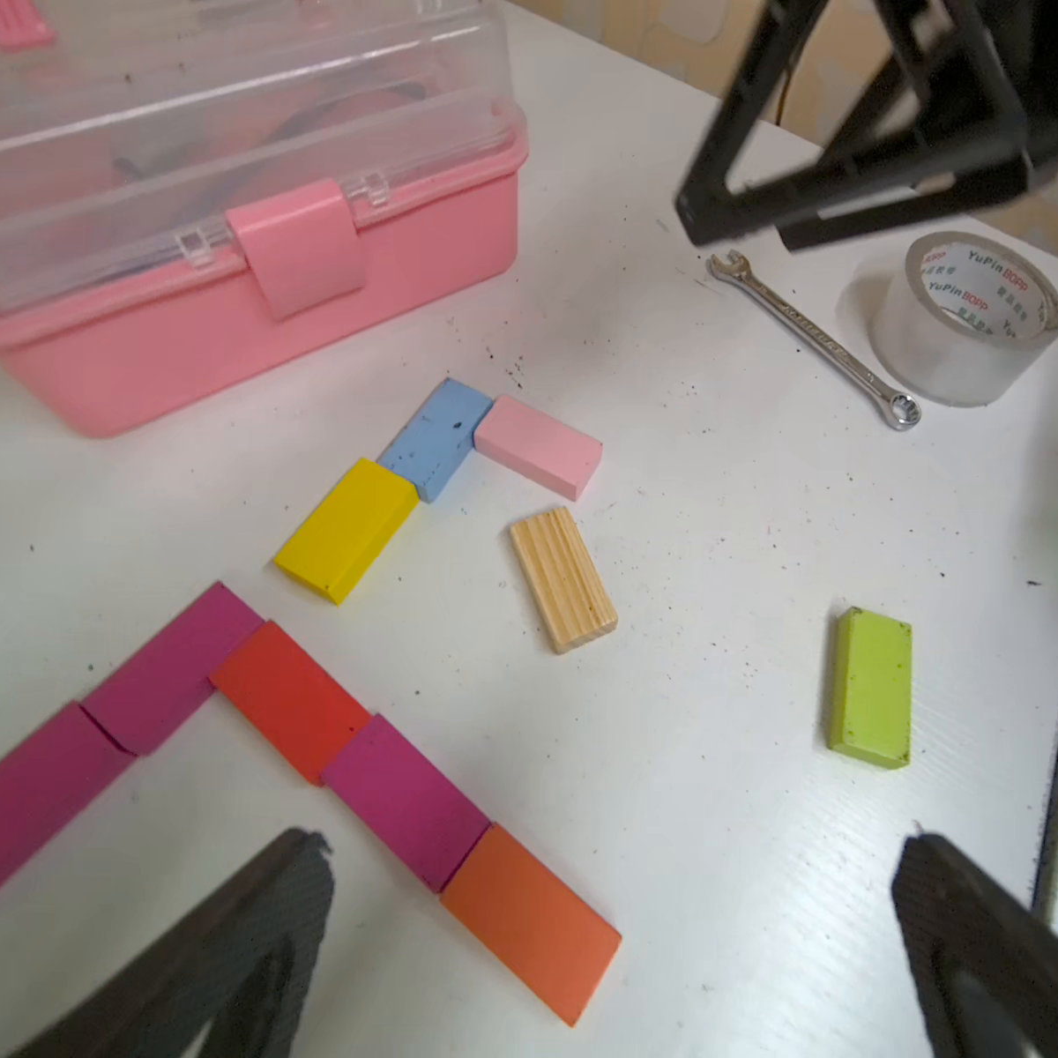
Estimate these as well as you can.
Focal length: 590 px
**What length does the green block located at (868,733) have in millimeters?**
Somewhere around 61 mm.

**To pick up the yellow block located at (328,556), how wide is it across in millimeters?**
About 34 mm, judging by the image.

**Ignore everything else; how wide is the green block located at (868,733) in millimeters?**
Looks like 33 mm.

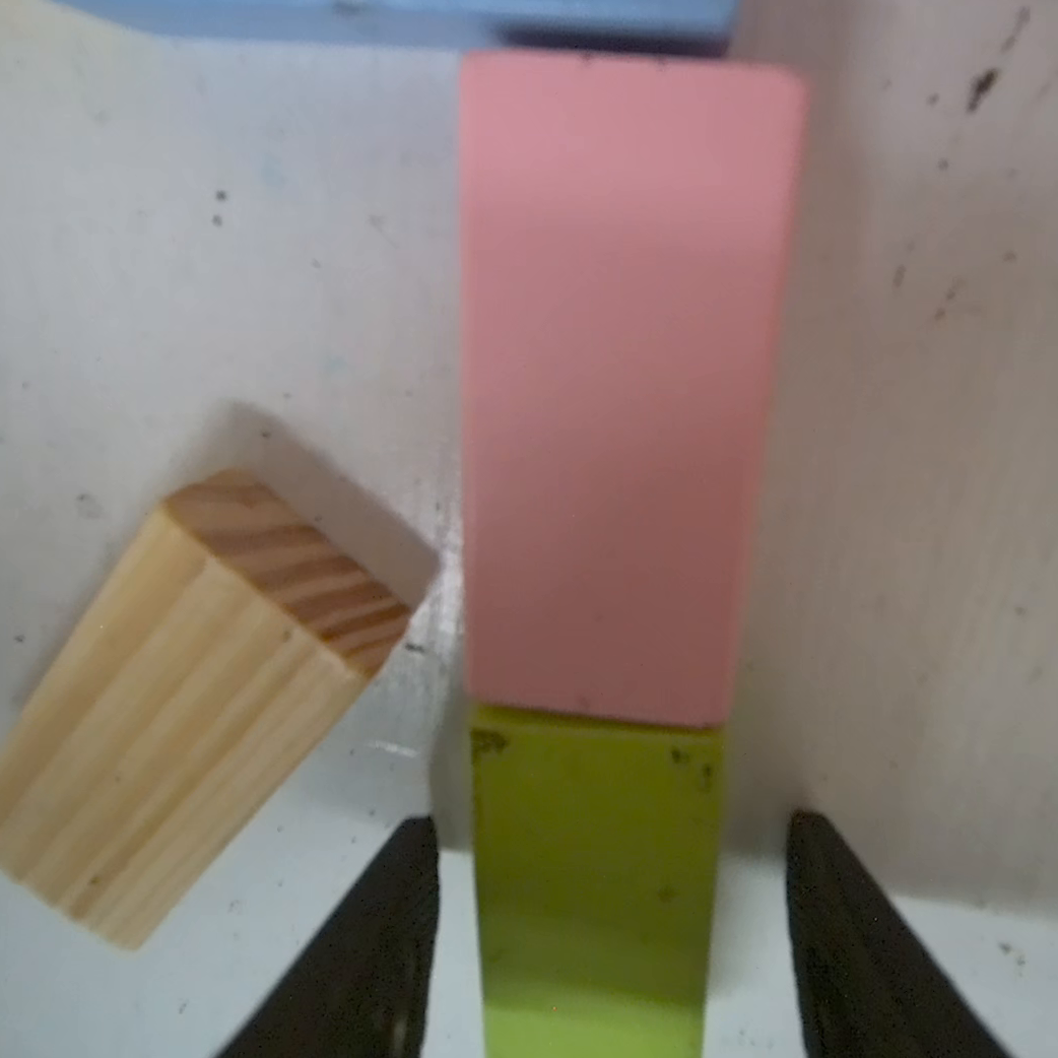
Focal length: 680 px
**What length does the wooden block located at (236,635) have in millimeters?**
Somewhere around 60 mm.

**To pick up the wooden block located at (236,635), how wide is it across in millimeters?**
About 29 mm, judging by the image.

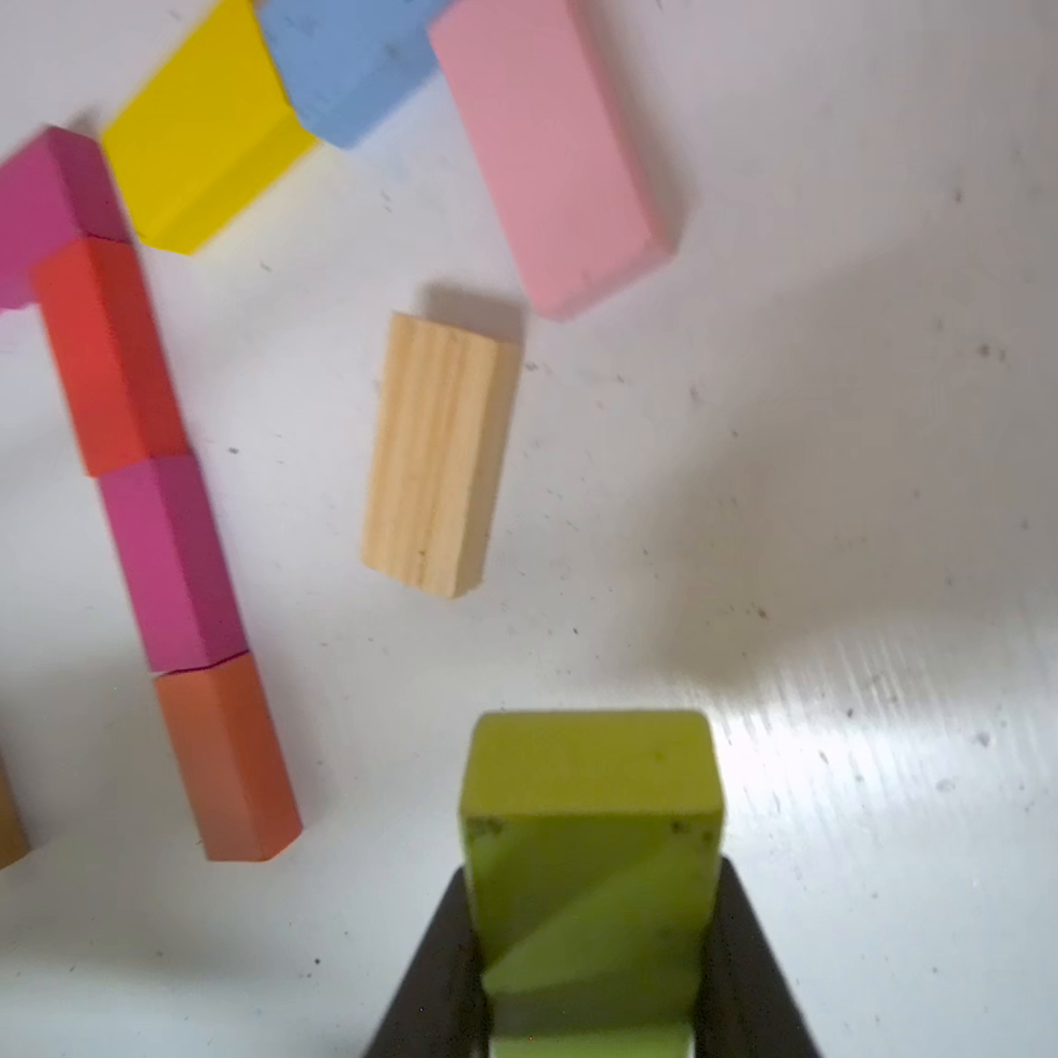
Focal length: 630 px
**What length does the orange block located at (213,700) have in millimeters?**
Somewhere around 58 mm.

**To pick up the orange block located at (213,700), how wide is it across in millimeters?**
About 33 mm, judging by the image.

